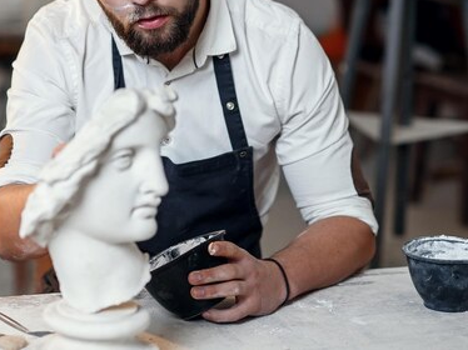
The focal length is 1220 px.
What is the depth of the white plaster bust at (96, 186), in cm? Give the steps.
Opposite edges: (123, 88), (78, 310)
Physical size ≈ 31.6 cm
Size in the image = √((123 − 78)² + (310 − 88)²) = 227 px
Depth = focal length × physical size ÷ size in the image = 1220 × 31.6 ÷ 227 = 169.8 cm
